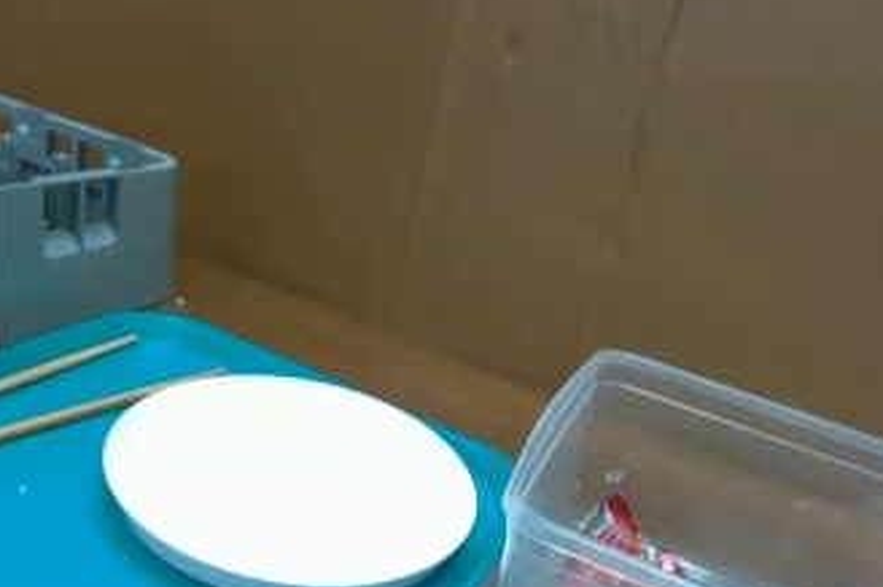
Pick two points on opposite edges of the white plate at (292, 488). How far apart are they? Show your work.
True size: about 17.9 cm
Opposite edges: (109, 481), (475, 501)
Size in the image = sqrt((475 - 109)^2 + (501 - 481)^2) = 367 px
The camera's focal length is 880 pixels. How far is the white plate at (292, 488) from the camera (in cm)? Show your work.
Distance from the camera = focal length * true size / size in the image = 880 * 17.9 / 367 = 42.9 cm
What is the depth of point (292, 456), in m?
0.48
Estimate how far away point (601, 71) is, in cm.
56.8
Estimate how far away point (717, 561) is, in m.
0.46
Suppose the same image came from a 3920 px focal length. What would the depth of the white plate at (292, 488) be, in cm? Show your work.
Distance from the camera = focal length * true size / size in the image = 3920 * 17.9 / 367 = 191.2 cm
